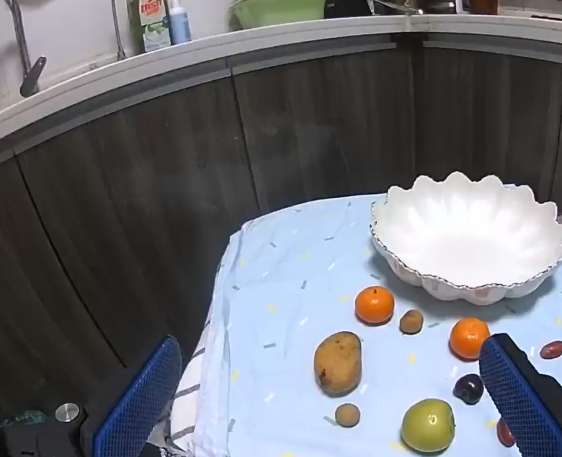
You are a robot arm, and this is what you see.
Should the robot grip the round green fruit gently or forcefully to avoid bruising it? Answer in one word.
Gently
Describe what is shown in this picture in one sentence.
A robot gripper is positioned over a light blue cloth holding several fruits and a white scalloped bowl, with dark cabinets and a countertop behind.
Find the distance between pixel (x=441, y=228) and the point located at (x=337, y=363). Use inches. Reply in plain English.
About 12.3 in.
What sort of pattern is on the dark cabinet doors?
Wood grain
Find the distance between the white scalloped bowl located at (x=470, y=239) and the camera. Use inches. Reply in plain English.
Roughly 19.5 in.
